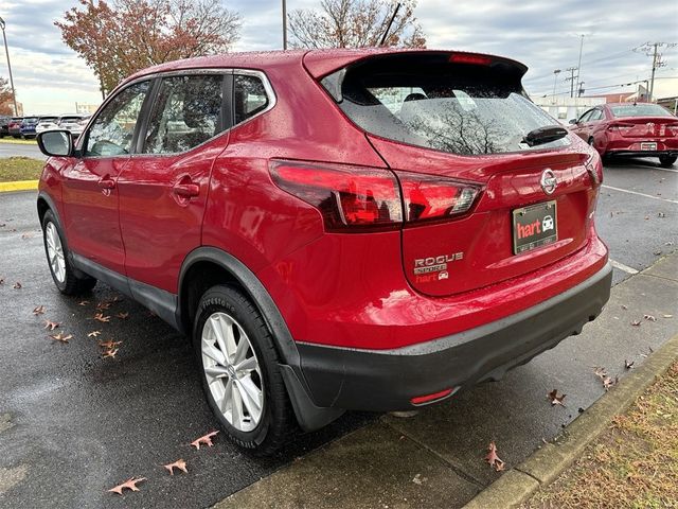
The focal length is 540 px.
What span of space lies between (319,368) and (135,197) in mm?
1649

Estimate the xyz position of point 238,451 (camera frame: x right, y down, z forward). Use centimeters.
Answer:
(-47, 93, 257)

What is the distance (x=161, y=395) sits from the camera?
307 centimetres

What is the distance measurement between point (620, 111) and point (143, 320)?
12.7 metres

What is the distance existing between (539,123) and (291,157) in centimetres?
127

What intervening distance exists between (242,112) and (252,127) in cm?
17

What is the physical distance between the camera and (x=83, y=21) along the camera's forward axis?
24656mm

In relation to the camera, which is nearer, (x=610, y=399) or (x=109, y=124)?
(x=610, y=399)

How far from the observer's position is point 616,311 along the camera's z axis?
426 centimetres

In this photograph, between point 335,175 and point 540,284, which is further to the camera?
point 540,284

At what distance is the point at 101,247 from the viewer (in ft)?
12.0

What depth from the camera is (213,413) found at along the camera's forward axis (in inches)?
107

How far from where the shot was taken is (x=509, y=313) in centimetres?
214

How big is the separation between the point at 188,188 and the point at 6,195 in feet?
30.7

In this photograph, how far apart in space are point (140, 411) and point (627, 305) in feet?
12.2

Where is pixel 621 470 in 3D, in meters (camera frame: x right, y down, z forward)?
(1.22, 0.93, 2.35)

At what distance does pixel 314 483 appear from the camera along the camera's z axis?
2.32 m

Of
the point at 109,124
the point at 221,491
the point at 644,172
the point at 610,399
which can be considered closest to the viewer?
the point at 221,491

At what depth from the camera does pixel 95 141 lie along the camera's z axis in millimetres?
3791

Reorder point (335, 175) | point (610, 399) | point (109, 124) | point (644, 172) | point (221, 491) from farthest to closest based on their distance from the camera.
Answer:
point (644, 172) > point (109, 124) > point (610, 399) > point (221, 491) > point (335, 175)

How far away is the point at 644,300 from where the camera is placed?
448 cm

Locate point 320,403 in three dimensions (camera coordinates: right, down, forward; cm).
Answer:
(-7, 58, 211)

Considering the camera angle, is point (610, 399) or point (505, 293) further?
point (610, 399)
